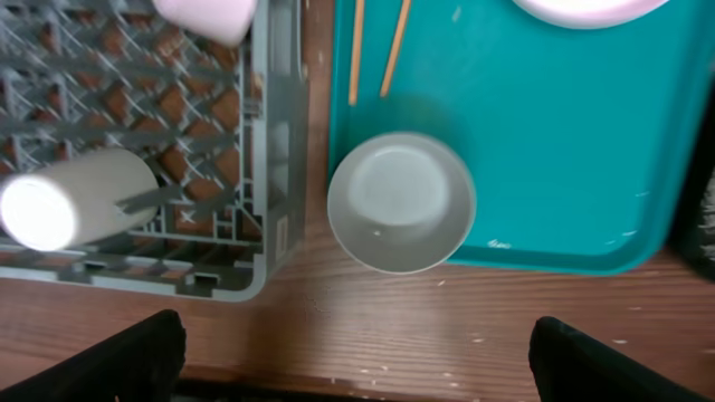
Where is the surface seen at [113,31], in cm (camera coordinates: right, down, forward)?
(-21.8, -15.1, 31.9)

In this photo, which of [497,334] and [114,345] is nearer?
[114,345]

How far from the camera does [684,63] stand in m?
0.300

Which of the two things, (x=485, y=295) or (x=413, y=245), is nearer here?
(x=413, y=245)

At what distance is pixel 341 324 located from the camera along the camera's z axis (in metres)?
0.386

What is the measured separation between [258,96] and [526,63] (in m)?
0.228

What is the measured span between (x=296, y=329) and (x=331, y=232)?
11.8 centimetres

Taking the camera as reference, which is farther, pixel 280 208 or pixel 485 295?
pixel 485 295

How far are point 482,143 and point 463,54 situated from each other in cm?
7.9

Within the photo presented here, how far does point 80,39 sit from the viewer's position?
315 millimetres

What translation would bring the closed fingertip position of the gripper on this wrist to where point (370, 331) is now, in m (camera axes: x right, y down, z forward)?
(0.013, 0.104, 0.290)

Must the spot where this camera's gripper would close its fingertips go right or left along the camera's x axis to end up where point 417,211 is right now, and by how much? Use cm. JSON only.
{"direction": "right", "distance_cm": 5.7}

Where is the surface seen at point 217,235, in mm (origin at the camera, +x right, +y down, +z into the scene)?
(-136, 32, 350)

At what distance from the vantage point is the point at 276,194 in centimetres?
28.0

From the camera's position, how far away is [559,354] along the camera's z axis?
8.3 cm

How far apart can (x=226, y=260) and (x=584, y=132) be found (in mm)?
341

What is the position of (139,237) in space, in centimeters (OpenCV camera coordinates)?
(-21.5, 3.5, 35.4)

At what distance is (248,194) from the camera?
346 millimetres

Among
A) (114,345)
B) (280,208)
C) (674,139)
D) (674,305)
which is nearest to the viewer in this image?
(114,345)

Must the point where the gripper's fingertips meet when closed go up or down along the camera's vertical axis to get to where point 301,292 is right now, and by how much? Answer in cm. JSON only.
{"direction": "down", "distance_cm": 6.1}

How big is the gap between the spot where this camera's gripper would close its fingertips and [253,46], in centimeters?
19.9

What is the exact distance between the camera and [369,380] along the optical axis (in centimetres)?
40.0

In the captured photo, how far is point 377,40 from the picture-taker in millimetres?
314

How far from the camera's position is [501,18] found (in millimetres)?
303

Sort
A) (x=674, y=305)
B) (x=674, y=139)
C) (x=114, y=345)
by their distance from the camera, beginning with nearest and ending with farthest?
1. (x=114, y=345)
2. (x=674, y=139)
3. (x=674, y=305)

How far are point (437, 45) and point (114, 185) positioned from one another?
11.33 inches

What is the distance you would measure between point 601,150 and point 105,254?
450 millimetres
